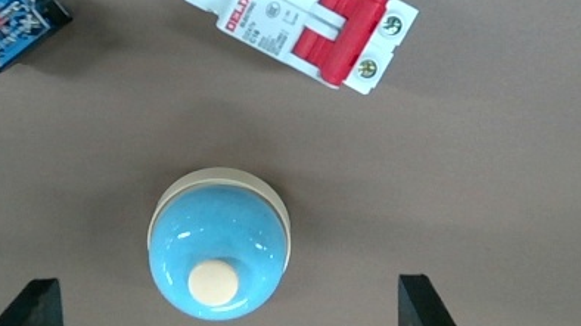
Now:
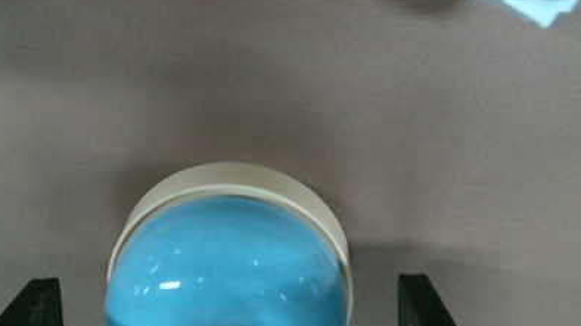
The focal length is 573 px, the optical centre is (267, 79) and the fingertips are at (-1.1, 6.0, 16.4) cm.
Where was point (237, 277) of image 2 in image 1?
[223, 227]
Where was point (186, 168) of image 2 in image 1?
[194, 169]
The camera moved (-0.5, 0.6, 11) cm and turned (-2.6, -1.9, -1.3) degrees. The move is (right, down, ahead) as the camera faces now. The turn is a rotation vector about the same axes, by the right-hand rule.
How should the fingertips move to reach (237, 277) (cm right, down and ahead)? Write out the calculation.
Same point in image 1: (223, 227)
Lens distortion: small
With the camera's turn undone = (223, 227) rotated by (2.6, 1.9, 1.3) degrees = (239, 198)
Shift in y = 198 - 277 = -79 px
Pixels from centre = 198 - 79 = 119 px
Depth = (focal length × move down - pixels from centre × move ahead) / shift = (573 × 0.6 - 119 × 11) / (-79) = (343.8 - 1309) / (-79) = -965.2 / (-79) = 12.2 cm
Right of the camera = (x - centre x) × depth / focal length = (237 - 267) × 12.2 / 573 = -0.6 cm
Down from the camera = (y - centre y) × depth / focal length = (277 - 79) × 12.2 / 573 = 4.2 cm
Offset = (right, down, depth) - fingertips = (-0.6, 4.2, 12.2) - (-1.1, 6.0, 16.4) = (0.5, -1.8, -4.2) cm
Would closing now pinch that exact spot? no
